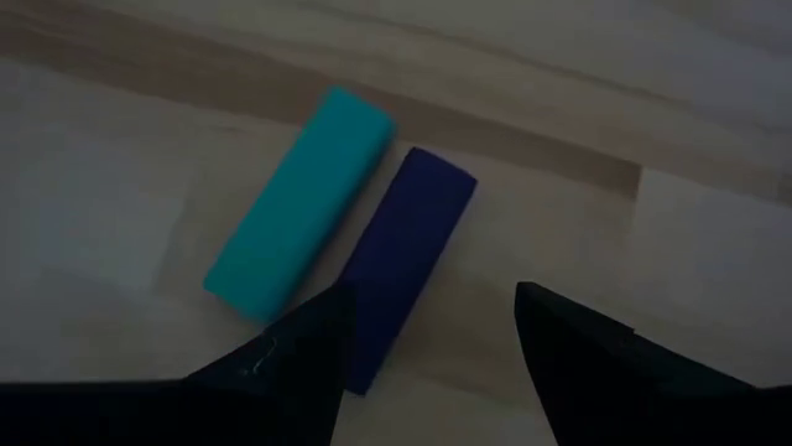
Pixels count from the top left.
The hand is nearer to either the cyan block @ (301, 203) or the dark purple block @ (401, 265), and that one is the dark purple block.
